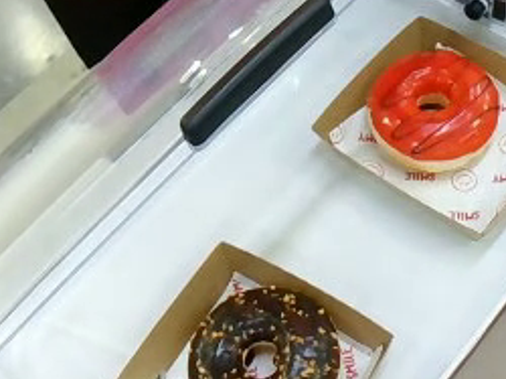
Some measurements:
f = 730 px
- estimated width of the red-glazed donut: 8.8 centimeters.
